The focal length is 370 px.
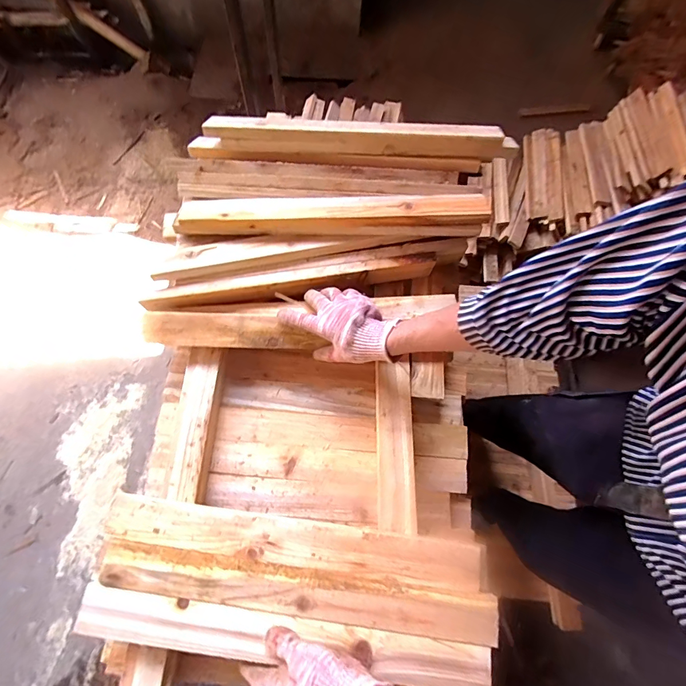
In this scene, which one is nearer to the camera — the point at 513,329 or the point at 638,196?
the point at 513,329

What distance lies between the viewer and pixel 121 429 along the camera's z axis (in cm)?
178.0

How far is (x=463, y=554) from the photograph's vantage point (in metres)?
0.484

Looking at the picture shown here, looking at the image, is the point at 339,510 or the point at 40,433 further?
the point at 40,433

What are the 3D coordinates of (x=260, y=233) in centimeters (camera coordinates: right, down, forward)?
(-13.8, -18.3, 62.4)

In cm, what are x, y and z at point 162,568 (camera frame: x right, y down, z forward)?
(-22.9, 28.6, 47.4)

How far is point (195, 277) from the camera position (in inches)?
23.90

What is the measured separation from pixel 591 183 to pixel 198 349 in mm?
1573

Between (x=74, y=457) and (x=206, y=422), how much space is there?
1.592m

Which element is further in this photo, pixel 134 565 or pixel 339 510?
pixel 339 510

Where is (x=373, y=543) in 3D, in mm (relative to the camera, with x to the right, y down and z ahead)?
(40, 261, 485)

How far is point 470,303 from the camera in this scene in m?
0.423

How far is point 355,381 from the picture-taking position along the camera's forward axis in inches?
25.02

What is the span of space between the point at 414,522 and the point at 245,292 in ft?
1.431

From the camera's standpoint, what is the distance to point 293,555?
480 mm

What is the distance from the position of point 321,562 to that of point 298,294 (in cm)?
40.1

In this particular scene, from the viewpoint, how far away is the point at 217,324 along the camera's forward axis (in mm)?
588

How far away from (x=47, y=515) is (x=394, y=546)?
1.854 m

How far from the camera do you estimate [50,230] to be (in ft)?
7.290

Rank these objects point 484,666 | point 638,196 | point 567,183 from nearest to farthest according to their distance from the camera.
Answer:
1. point 484,666
2. point 638,196
3. point 567,183

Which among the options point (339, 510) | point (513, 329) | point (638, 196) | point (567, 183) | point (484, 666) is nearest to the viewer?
point (513, 329)

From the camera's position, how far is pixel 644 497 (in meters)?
0.407

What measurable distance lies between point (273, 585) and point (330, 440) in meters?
0.208
